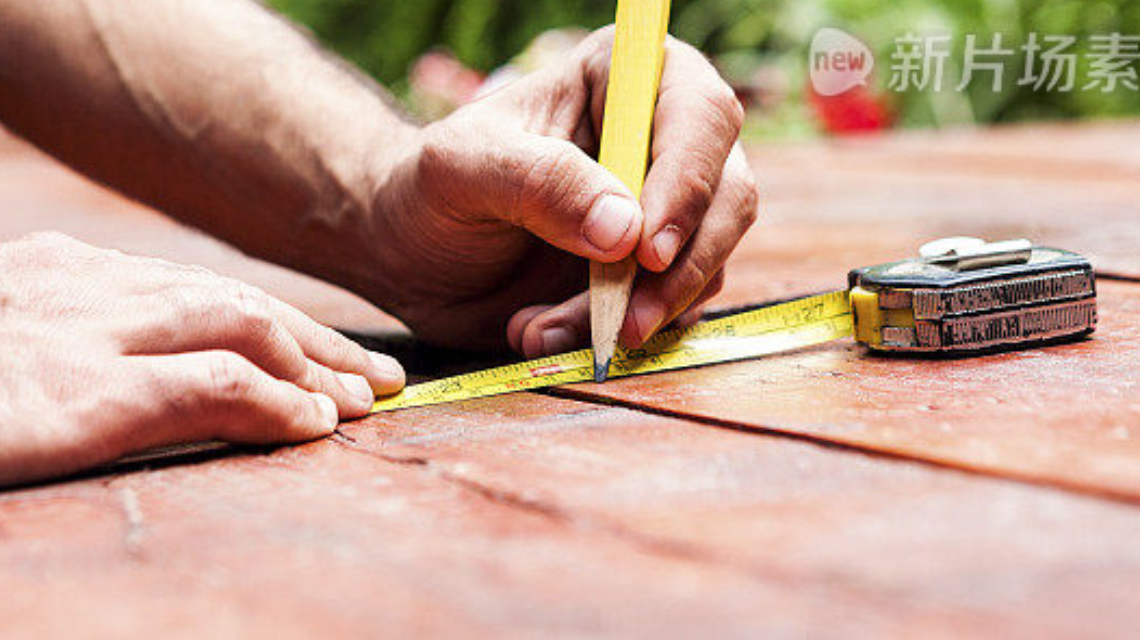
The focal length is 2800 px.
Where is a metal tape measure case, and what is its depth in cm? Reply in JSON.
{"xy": [974, 298], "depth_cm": 59.3}
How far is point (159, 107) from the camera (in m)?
0.672
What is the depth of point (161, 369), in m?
0.532
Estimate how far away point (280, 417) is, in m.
0.541
